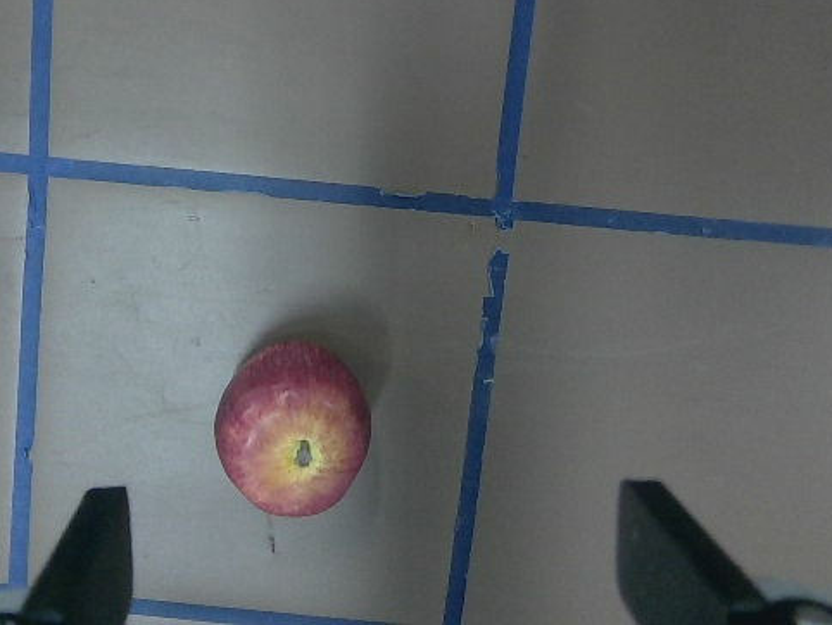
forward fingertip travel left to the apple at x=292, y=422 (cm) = 19
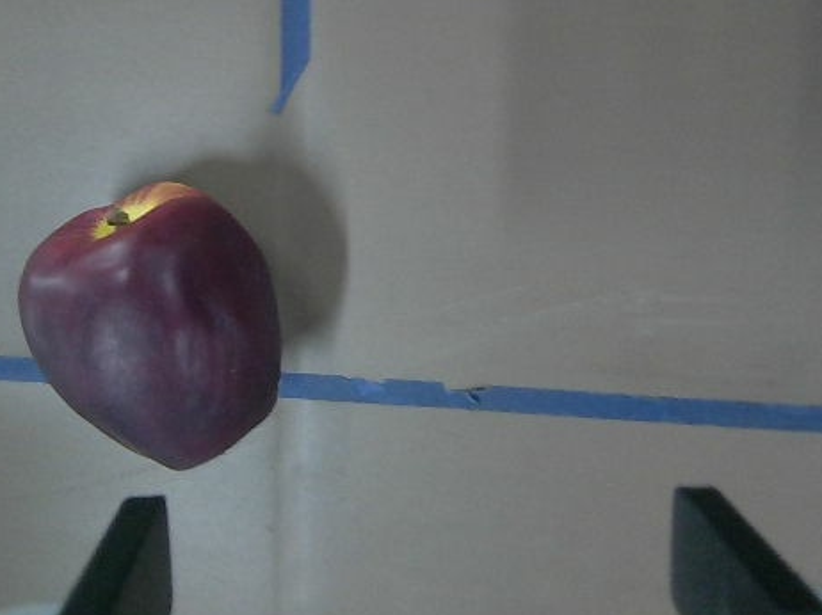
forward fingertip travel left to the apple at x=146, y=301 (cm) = 7
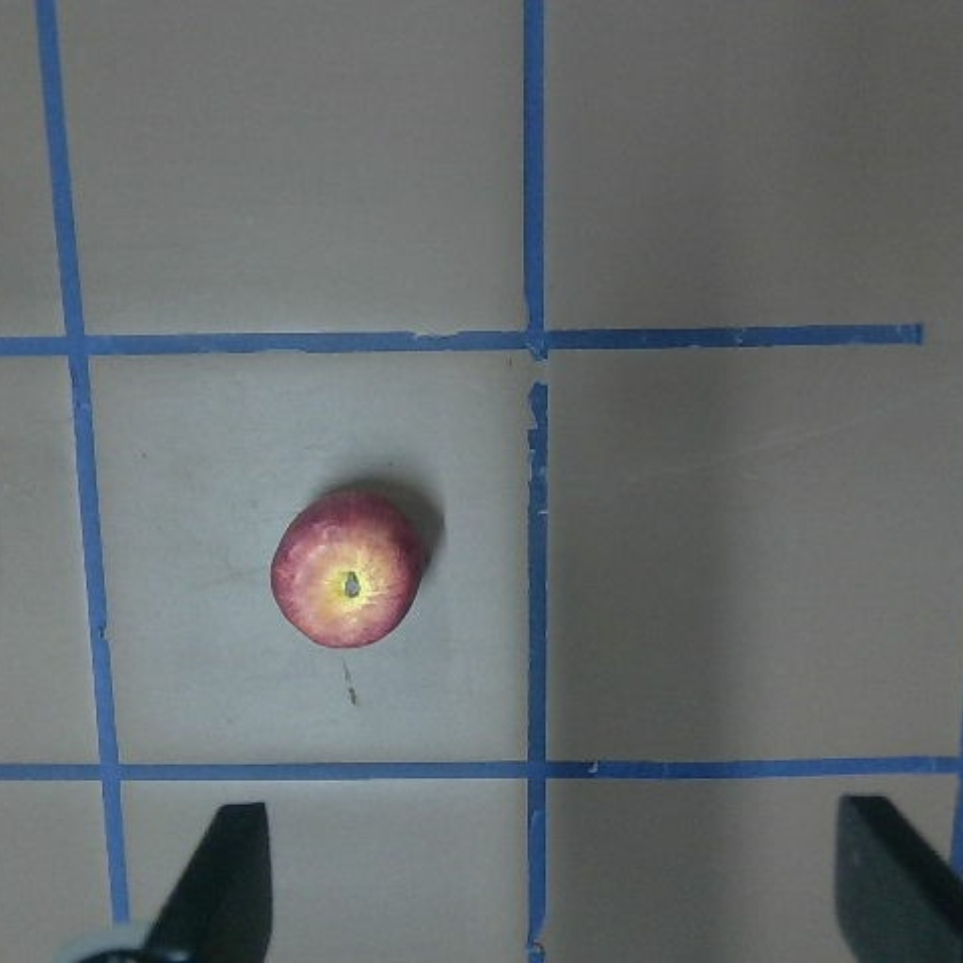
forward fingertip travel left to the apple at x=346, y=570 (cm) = 28
